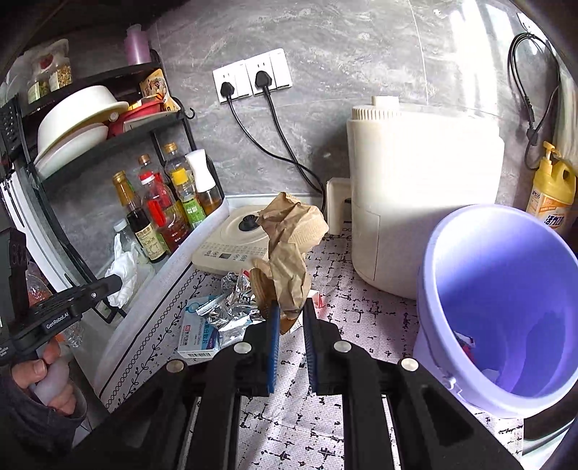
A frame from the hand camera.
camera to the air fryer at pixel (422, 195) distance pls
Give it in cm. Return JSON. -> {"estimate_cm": 19.2}
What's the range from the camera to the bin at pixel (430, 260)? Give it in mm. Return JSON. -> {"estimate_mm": 137}
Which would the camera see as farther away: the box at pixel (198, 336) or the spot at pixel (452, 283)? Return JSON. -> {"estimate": "box at pixel (198, 336)"}
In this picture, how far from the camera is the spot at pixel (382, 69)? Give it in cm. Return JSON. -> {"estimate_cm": 27.6}
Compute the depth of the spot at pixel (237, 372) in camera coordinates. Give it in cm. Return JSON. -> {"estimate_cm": 6.4}
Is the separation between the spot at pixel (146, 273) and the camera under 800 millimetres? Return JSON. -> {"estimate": true}
